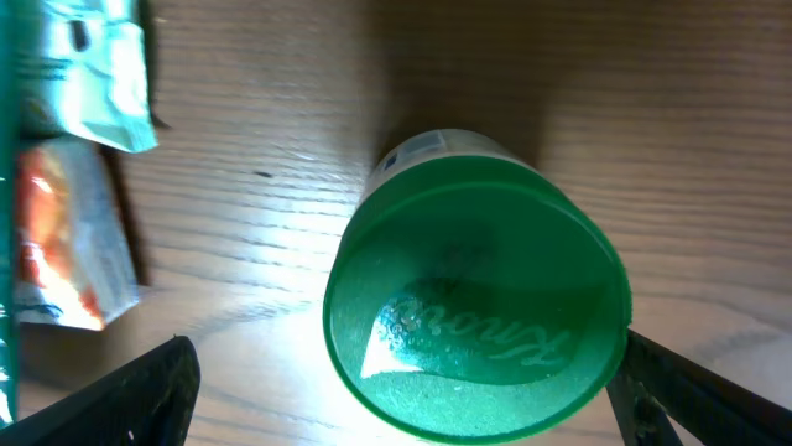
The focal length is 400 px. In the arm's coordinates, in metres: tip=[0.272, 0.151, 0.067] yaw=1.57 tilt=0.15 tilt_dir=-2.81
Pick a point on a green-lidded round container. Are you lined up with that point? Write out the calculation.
Green-lidded round container: at (477, 297)
Spot straight below the gripper: (391, 368)
Gap right in the picture ≈ 0.017 m
Gap up in the picture ≈ 0.023 m
Picture right, in the arm's axes = (cos(yaw), sin(yaw)) = (cos(1.57), sin(1.57)) = (0.001, 1.000)
Picture up, in the arm's axes = (-sin(yaw), cos(yaw)) = (-1.000, 0.001)
Move = gap right × picture right + gap up × picture up = 0.017 × (0.001, 1.000) + 0.023 × (-1.000, 0.001) = (-0.023, 0.017) m
Goal = tip + move = (0.272, 0.151) + (-0.023, 0.017) = (0.249, 0.168) m
Distance to move = √((-0.023)² + 0.017²) = 0.029 m
Lined up (within 0.02 m)? 0.029 ≥ 0.02, so no
